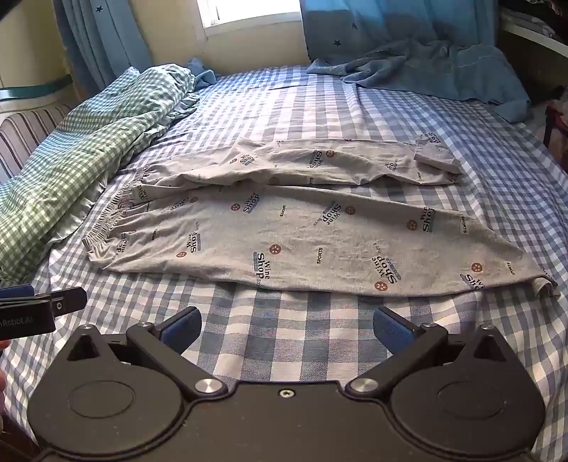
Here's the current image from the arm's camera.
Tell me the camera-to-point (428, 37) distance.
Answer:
83.4 centimetres
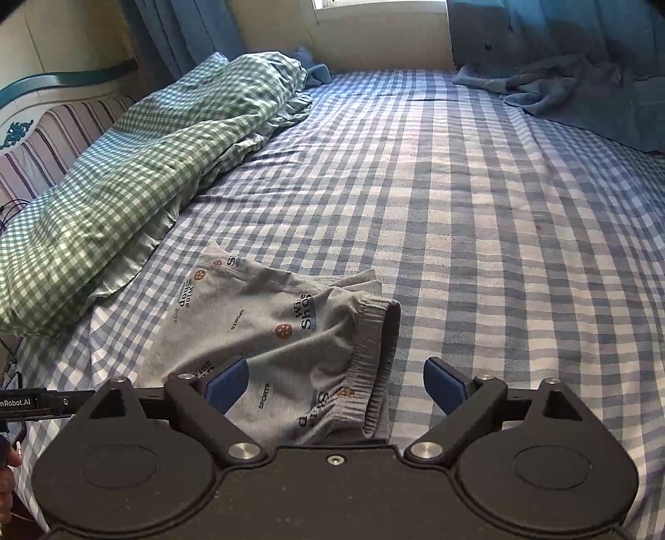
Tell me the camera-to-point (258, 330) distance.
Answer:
30.2 centimetres
